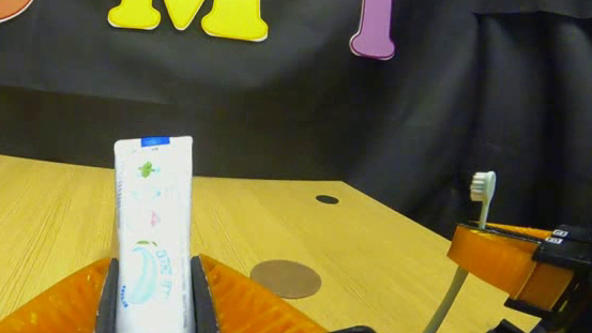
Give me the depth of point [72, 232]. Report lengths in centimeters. Roughly 35.7 centimeters.
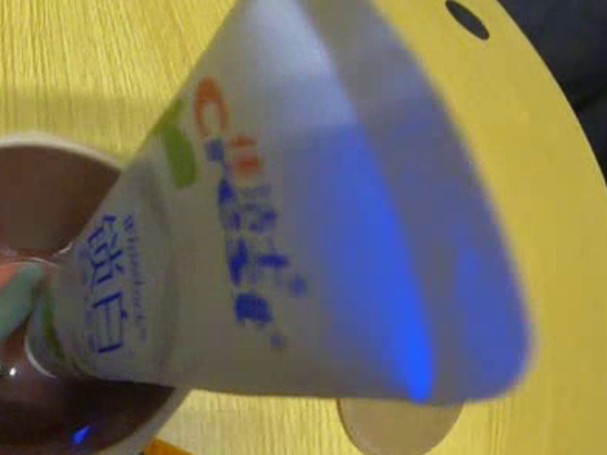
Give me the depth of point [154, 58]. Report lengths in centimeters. Roughly 23.6 centimeters.
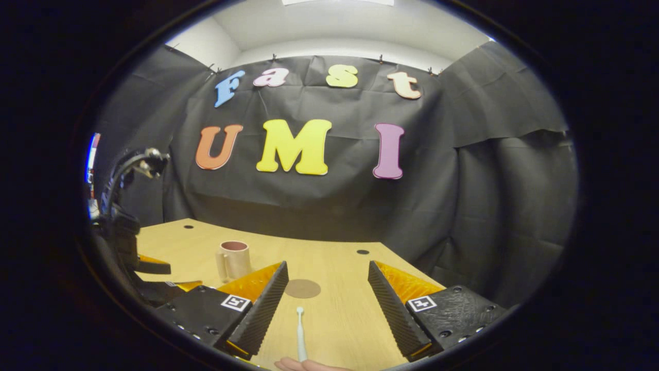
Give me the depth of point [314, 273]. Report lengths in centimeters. Roughly 41.0 centimeters.
